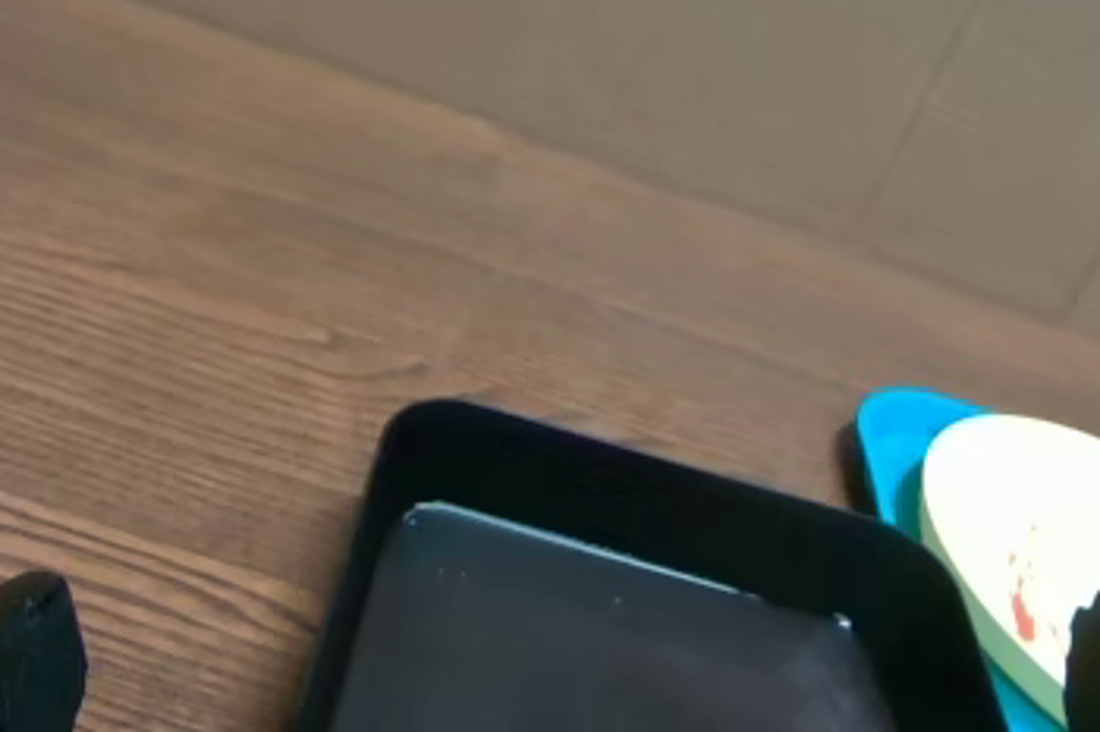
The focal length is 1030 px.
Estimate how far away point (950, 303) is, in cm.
61.9
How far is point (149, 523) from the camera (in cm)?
29.8
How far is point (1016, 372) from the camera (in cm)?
56.8
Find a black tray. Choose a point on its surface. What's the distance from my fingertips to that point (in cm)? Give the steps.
Where the fingertips would meet: pixel (568, 630), depth: about 9.5 cm
Black tray: pixel (768, 661), depth: about 32.7 cm
Forward = object depth - fingertip depth = 32.7 - 9.5 = 23.2 cm
Right of the fingertips: about 6.2 cm
Down from the fingertips: about 9.2 cm
Distance = sqrt(forward^2 + right^2 + down^2) = sqrt(23.2^2 + 6.2^2 + 9.2^2) = 25.7 cm
